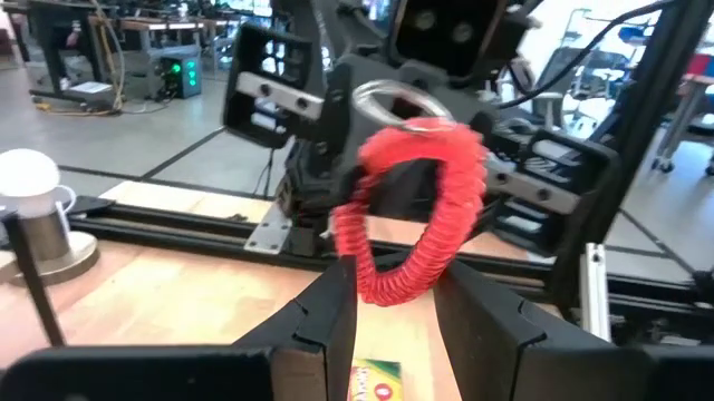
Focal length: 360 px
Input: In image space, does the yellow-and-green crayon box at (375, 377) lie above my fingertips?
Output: No.
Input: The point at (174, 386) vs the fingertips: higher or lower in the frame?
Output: In the frame, the point at (174, 386) appears lower than the fingertips.
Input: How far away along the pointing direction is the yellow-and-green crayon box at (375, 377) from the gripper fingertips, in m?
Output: The yellow-and-green crayon box at (375, 377) is 0.184 m ahead.
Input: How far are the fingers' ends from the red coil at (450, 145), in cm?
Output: 4.1 cm in a straight line.
